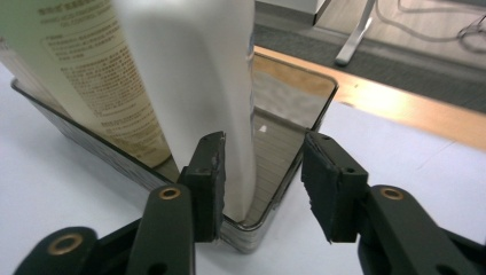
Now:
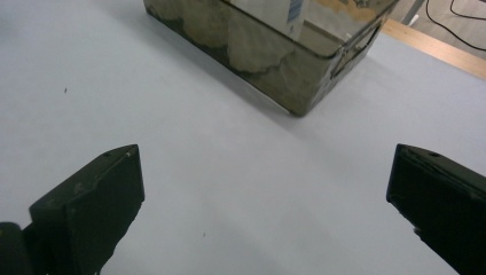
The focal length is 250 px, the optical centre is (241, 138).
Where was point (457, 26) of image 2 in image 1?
[410, 21]
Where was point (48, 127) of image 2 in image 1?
out of view
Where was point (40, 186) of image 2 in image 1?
out of view
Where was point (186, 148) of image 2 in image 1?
out of view
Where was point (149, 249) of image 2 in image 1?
out of view
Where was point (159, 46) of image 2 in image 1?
[79, 181]
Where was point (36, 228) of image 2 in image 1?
on the gripper
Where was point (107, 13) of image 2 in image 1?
[16, 144]
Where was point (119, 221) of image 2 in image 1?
on the gripper
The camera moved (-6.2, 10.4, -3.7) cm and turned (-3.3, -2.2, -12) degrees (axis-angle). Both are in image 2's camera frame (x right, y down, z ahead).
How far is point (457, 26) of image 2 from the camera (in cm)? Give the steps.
In image 1: (410, 21)
Lens distortion: small
Corrected for the turn = (410, 21) rotated by (3.3, 2.2, 12) degrees = (453, 41)
Disparity in y = 41 − 26 = 15 px
Pixels from centre = 41 − 138 = -97 px
Depth = (focal length × move down − pixels from centre × move ahead) ÷ disparity = (250 × 10.4 − (-97) × (-3.7)) ÷ 15 = (2600 − 358.9) ÷ 15 = 2241.1 ÷ 15 = 149.4 cm
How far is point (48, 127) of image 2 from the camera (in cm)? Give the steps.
In image 1: out of view, so can't triangulate
Depth by eye ≈ 22.6 cm
